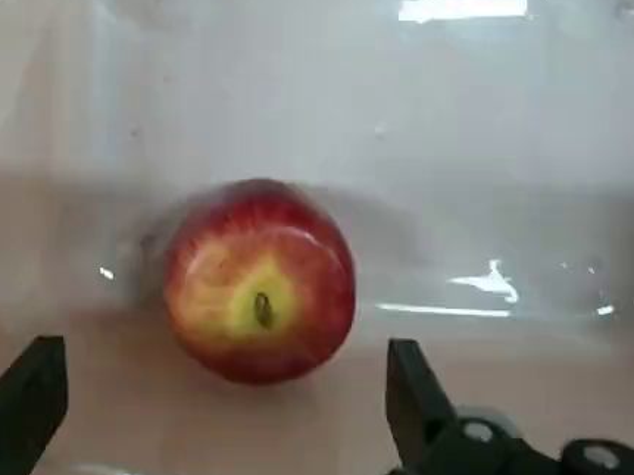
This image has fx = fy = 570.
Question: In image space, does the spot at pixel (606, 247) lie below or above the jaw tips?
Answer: above

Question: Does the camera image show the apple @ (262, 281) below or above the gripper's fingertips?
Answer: above

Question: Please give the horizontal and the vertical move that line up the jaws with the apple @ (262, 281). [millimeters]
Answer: right: 8 mm; up: 3 mm

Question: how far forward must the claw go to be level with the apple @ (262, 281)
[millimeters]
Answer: 46 mm

